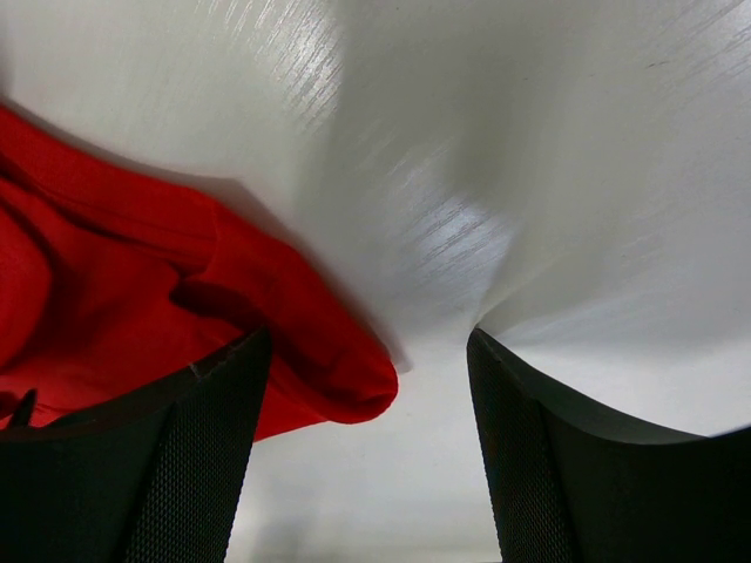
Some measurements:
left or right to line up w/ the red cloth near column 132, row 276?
left

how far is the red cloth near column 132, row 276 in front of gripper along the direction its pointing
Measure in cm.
2.1

